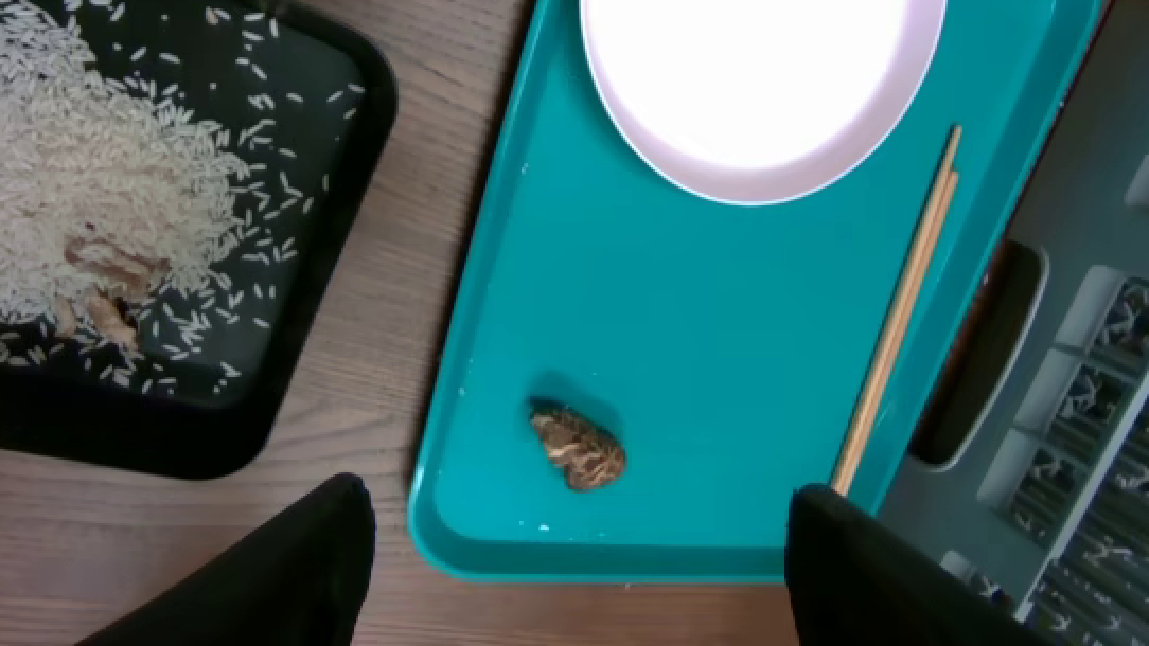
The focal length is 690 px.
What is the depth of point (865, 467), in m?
0.44
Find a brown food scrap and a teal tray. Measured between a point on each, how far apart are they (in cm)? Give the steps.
Brown food scrap: pixel (584, 447), depth ~ 33.9 cm
Teal tray: pixel (673, 310), depth ~ 36.2 cm
Offset across the image ~ 8.1 cm
Depth offset = 36.2 - 33.9 = 2.3 cm
Total distance = sqrt(offset across the image**2 + depth offset**2) = sqrt(8.1**2 + 2.3**2) = 8.4 cm
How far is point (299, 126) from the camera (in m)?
0.27
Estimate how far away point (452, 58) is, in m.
0.29
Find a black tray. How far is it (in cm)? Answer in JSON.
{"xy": [45, 411], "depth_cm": 26.8}
